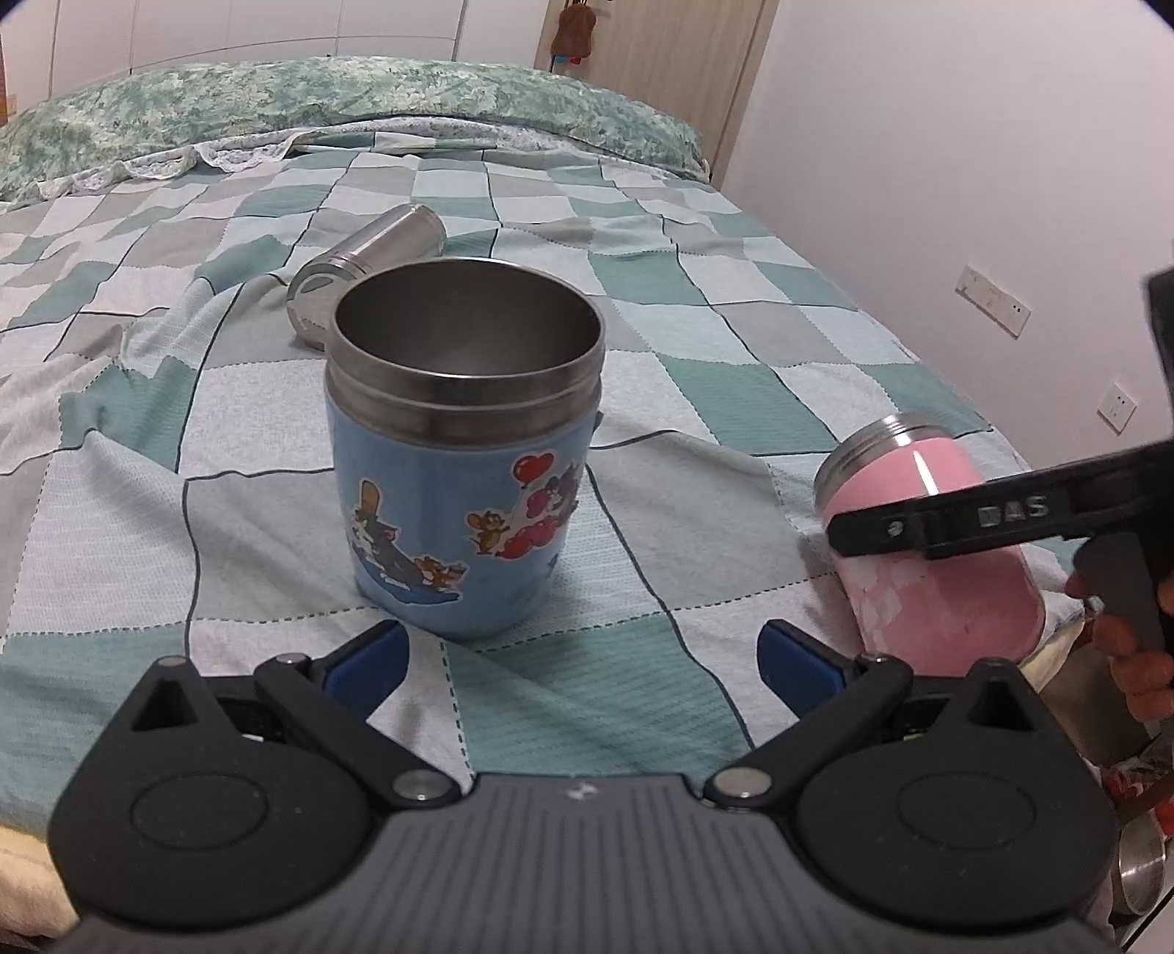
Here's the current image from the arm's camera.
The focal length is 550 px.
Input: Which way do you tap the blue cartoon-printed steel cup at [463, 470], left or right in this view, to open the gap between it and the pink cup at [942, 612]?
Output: left
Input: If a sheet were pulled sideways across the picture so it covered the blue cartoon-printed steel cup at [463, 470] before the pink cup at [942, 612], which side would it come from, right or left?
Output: left
